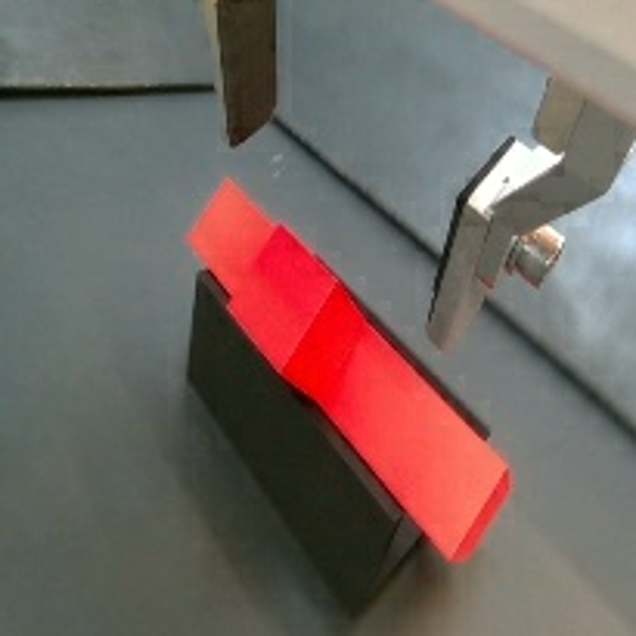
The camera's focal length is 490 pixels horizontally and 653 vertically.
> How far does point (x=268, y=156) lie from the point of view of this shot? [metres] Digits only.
0.448
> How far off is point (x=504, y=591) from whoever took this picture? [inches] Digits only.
8.6
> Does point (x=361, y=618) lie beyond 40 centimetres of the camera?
nope
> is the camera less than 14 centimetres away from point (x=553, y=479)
nope
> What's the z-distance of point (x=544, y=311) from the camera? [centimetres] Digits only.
36.0
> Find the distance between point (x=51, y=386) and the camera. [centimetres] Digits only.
21.9
